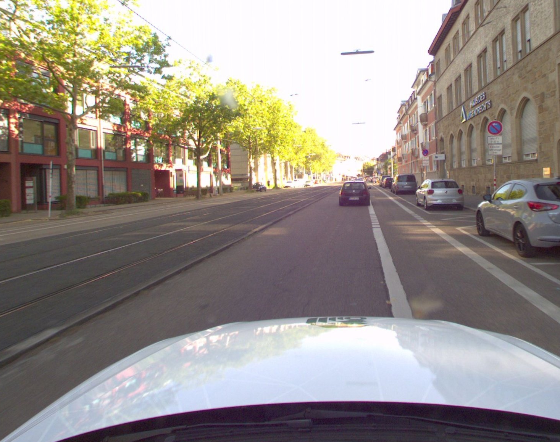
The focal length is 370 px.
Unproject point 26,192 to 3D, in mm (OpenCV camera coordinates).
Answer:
(-16594, -2051, 27272)

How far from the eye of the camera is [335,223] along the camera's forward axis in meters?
12.5

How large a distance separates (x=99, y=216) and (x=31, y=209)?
488 centimetres

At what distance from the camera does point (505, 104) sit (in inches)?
664

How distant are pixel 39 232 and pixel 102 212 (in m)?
11.0

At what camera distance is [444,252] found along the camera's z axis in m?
7.15

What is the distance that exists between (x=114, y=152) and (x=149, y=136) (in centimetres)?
405

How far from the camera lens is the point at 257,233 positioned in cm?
1093

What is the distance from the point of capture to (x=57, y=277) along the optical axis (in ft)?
21.0

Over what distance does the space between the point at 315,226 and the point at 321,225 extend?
0.75 feet

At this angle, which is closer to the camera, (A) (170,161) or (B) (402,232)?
(B) (402,232)

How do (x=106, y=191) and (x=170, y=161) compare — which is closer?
(x=106, y=191)

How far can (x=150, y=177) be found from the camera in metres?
39.1

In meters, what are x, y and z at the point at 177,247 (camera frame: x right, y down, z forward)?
(-2.14, 0.53, 8.53)

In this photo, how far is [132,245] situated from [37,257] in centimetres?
175

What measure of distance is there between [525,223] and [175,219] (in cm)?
1258

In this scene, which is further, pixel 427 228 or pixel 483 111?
pixel 483 111

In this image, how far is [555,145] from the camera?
41.5 feet

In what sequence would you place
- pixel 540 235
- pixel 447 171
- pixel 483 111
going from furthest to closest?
1. pixel 447 171
2. pixel 483 111
3. pixel 540 235

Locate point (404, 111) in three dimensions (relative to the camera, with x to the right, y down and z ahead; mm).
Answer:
(20327, -17411, 56340)

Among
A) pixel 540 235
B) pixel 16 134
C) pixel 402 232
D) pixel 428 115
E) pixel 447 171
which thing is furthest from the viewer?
pixel 428 115

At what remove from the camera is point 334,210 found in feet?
57.8

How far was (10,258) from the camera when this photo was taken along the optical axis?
8735 mm
